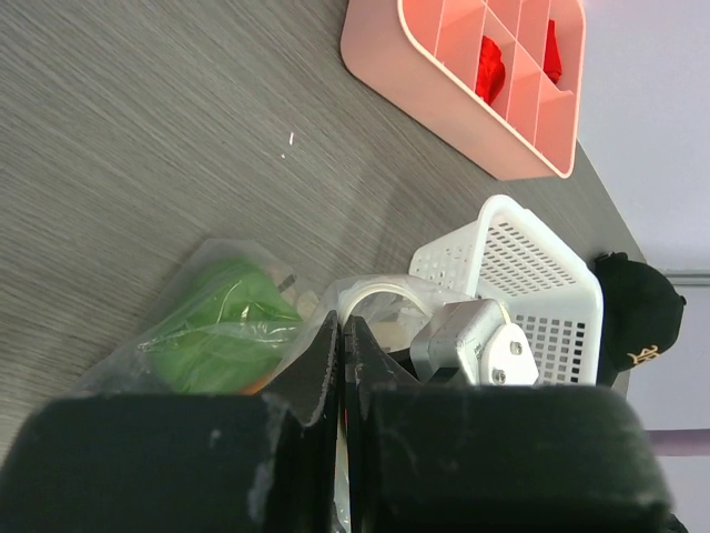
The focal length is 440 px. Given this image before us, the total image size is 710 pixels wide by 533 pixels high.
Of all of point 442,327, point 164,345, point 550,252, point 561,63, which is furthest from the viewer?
point 561,63

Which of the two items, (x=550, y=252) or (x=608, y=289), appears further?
(x=608, y=289)

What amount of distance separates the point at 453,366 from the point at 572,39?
1.815 feet

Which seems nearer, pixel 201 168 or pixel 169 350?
pixel 169 350

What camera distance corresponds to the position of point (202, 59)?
30.2cm

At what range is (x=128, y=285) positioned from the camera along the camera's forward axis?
0.268 metres

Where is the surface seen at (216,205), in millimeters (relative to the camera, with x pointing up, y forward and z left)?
(44, 308, 99)

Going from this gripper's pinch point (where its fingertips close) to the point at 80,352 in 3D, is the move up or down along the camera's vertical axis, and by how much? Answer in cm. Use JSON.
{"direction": "down", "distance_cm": 3.0}

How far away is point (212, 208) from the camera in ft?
1.001

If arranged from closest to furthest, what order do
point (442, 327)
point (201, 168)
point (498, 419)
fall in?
point (498, 419)
point (442, 327)
point (201, 168)

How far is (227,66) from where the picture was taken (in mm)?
315

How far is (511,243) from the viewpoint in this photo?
16.69 inches

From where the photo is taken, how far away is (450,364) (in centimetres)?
15.4

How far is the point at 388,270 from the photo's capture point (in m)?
0.421

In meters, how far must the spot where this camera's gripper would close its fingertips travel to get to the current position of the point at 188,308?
0.176

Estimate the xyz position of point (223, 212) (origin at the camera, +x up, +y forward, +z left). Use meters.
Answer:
(0.040, 0.311, 0.095)

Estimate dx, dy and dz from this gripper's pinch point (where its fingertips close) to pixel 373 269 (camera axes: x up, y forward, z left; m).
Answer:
(0.018, 0.258, -0.019)

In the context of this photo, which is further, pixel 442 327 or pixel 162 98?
pixel 162 98

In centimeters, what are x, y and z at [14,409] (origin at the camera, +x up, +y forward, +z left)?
(-7.5, 23.0, 18.2)

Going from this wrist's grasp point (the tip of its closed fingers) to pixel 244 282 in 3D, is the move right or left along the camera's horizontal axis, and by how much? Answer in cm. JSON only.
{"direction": "left", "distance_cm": 7.5}

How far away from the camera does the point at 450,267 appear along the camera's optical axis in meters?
0.360

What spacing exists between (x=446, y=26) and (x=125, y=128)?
0.335 meters

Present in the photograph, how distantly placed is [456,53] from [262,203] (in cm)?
25.2

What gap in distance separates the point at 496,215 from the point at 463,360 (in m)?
0.257

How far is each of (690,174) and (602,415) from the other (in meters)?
0.881

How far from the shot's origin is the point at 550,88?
1.688 ft

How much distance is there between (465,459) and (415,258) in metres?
0.407
